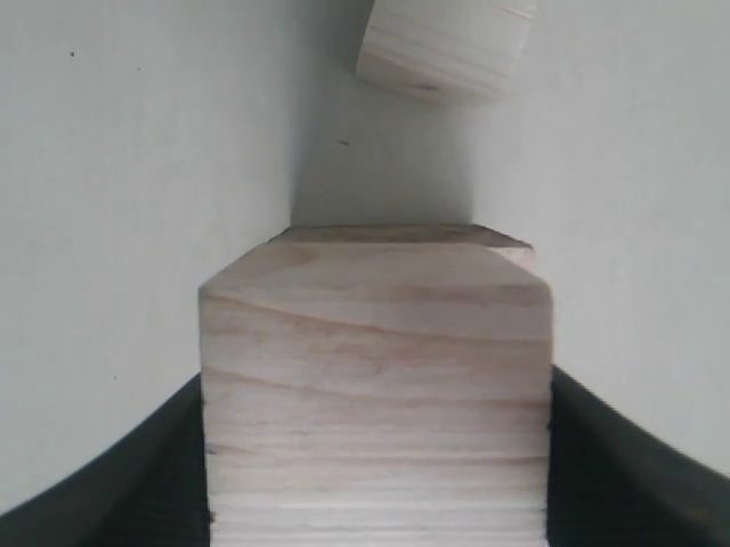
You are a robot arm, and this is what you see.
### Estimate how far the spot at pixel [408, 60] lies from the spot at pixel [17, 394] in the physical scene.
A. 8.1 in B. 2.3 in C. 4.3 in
A

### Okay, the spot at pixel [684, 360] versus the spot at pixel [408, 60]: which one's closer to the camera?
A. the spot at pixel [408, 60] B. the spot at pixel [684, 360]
A

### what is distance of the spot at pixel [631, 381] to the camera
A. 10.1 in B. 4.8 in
A

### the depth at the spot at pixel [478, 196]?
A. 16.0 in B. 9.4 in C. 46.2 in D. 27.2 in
B

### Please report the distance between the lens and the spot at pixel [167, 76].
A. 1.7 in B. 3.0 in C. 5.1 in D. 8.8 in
D

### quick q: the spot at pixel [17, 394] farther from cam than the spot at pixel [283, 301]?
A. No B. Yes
B

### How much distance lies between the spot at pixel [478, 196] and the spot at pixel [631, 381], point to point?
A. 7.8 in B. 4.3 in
B

